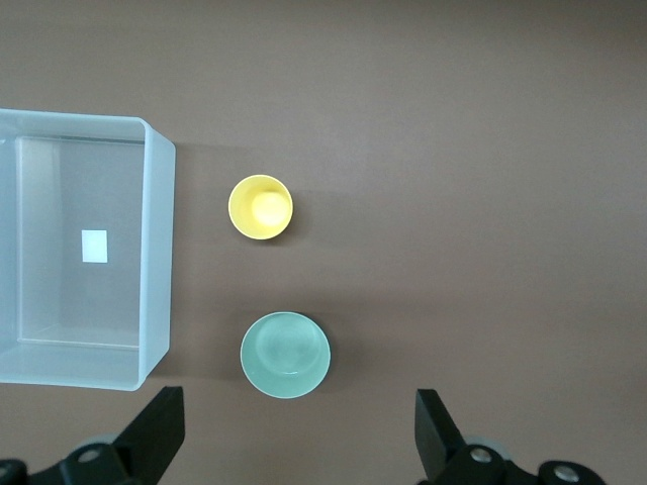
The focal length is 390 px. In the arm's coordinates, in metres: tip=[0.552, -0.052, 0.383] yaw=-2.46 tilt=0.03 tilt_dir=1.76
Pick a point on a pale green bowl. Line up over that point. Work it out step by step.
Pale green bowl: at (284, 349)
Where the gripper would land: (323, 258)
Offset right in the image ≈ -0.060 m
Offset up in the image ≈ -0.131 m
Image right, in the arm's axes = (cos(yaw), sin(yaw)) = (cos(-2.46), sin(-2.46)) = (-0.777, -0.630)
Image up, in the arm's axes = (-sin(yaw), cos(yaw)) = (0.630, -0.777)
Move = offset right × image right + offset up × image up = -0.060 × (-0.777, -0.630) + (-0.131) × (0.630, -0.777) = (-0.036, 0.140) m
Goal = tip + move = (0.552, -0.052) + (-0.036, 0.140) = (0.516, 0.088) m
Distance to move = √((-0.036)² + 0.140²) = 0.145 m
Lined up before the move (within 0.02 m)? 0.145 ≥ 0.02, so no
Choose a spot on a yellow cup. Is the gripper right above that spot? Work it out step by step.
Yellow cup: at (259, 201)
Where the gripper would land: (323, 258)
Offset right in the image ≈ -0.088 m
Offset up in the image ≈ 0.083 m
Image right, in the arm's axes = (cos(yaw), sin(yaw)) = (cos(-2.46), sin(-2.46)) = (-0.777, -0.630)
Image up, in the arm's axes = (-sin(yaw), cos(yaw)) = (0.630, -0.777)
Move = offset right × image right + offset up × image up = -0.088 × (-0.777, -0.630) + 0.083 × (0.630, -0.777) = (0.121, -0.009) m
Goal = tip + move = (0.552, -0.052) + (0.121, -0.009) = (0.673, -0.061) m
Distance to move = √(0.121² + (-0.009)²) = 0.121 m
Lined up (within 0.02 m)? 0.121 ≥ 0.02, so no
